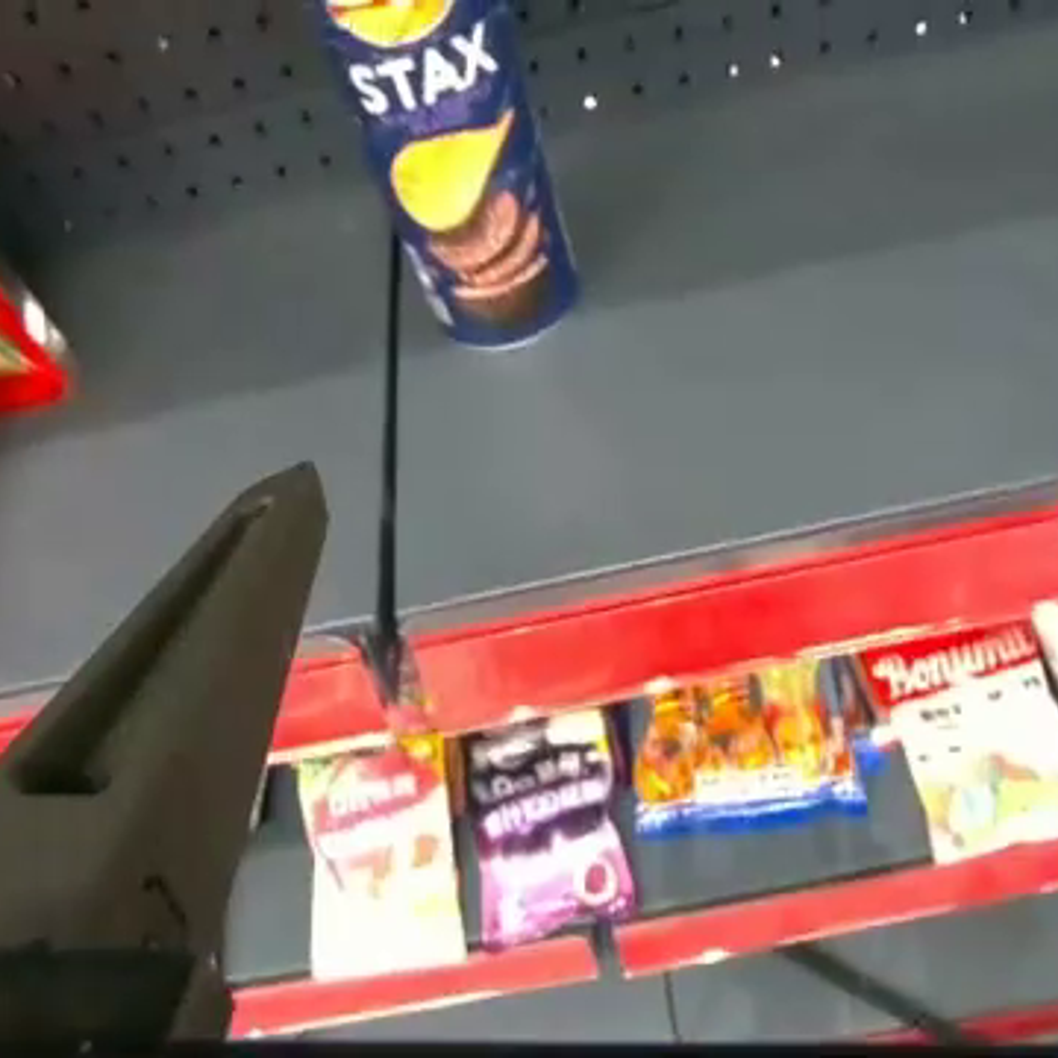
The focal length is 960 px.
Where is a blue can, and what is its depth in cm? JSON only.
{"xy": [442, 163], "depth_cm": 33.8}
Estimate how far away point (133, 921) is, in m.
0.075
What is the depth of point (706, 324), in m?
0.392
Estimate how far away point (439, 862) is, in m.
0.682
